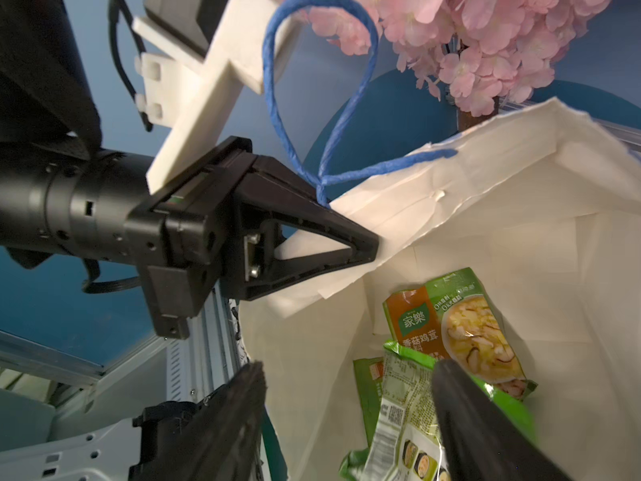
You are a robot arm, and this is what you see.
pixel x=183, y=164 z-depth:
126 millimetres
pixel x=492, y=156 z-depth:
127 millimetres
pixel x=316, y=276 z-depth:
164 millimetres
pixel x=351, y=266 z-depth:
155 millimetres
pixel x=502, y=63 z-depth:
252 millimetres
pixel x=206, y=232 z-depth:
114 millimetres
